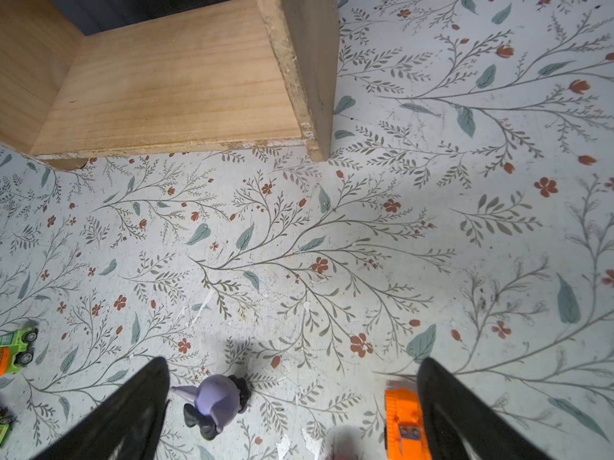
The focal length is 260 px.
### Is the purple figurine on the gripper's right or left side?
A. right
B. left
B. left

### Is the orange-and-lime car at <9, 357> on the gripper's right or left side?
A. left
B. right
A. left

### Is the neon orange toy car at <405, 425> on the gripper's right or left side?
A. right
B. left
A. right

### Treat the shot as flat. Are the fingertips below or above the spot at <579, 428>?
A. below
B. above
B. above

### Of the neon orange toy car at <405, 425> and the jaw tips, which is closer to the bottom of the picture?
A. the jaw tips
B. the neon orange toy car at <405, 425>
B. the neon orange toy car at <405, 425>

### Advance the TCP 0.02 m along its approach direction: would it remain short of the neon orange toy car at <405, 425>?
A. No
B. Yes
B. Yes

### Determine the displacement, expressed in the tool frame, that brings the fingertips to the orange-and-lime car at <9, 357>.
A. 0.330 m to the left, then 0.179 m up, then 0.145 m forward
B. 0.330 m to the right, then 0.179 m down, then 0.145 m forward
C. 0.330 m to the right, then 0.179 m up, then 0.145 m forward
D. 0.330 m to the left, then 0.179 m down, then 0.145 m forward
D. 0.330 m to the left, then 0.179 m down, then 0.145 m forward

